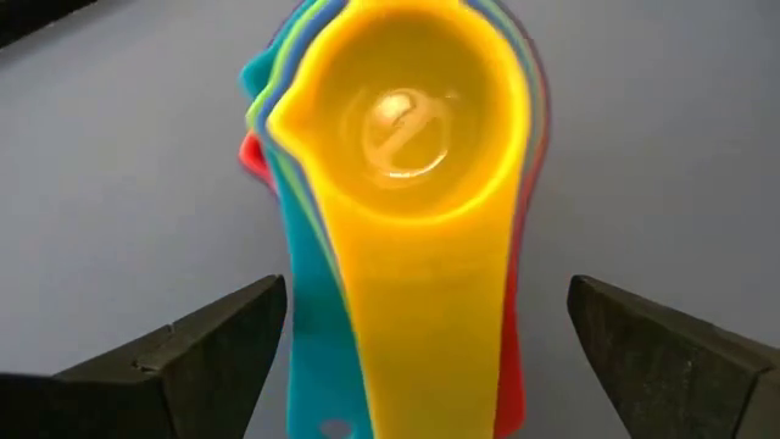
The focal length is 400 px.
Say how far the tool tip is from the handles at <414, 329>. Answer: approximately 21 millimetres
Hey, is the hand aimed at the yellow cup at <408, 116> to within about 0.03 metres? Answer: no
